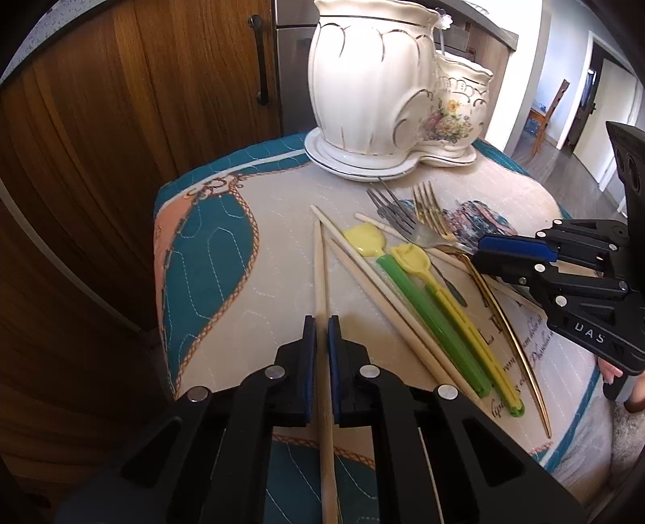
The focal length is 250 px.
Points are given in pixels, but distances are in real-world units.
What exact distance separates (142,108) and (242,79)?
0.489 ft

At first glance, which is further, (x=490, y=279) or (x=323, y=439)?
(x=490, y=279)

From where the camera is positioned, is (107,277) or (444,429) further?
(107,277)

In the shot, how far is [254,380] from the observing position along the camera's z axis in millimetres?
73

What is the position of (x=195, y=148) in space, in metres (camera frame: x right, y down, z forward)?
(-0.188, -0.176, 0.315)

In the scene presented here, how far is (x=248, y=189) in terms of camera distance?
18.7 cm

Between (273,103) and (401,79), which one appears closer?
(401,79)

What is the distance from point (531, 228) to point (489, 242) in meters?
0.099

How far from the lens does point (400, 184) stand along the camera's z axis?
19.9 centimetres

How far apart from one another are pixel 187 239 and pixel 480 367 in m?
0.206

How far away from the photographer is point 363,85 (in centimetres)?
11.8

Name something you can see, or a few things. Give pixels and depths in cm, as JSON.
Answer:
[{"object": "wooden chopstick", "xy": [320, 262], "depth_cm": 15.3}, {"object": "green stick", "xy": [423, 306], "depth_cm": 13.2}]

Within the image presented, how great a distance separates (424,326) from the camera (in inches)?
5.03

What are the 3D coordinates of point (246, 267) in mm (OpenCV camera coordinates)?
(-45, 2, 150)

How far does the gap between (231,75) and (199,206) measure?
0.785ft

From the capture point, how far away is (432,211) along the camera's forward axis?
0.182 metres

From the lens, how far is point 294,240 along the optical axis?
0.162 meters

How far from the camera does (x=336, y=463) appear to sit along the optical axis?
8.8 centimetres
